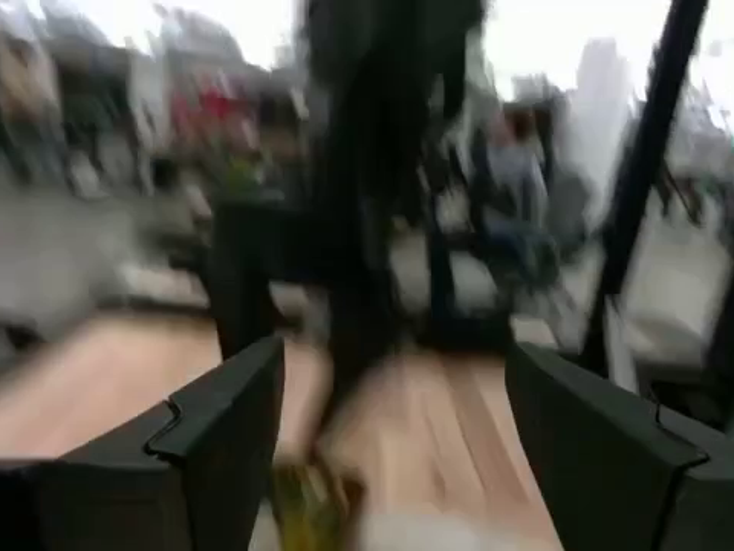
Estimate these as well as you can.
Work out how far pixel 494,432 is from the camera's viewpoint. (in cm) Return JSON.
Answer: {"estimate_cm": 56.7}
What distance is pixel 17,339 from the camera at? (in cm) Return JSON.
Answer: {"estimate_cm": 58.3}
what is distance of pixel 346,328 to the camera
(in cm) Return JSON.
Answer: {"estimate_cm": 22.2}
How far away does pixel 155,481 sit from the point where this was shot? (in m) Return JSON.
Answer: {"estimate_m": 0.050}
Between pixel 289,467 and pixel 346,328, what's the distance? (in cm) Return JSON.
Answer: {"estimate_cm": 15.9}
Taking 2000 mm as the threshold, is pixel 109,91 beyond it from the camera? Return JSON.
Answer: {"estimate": true}
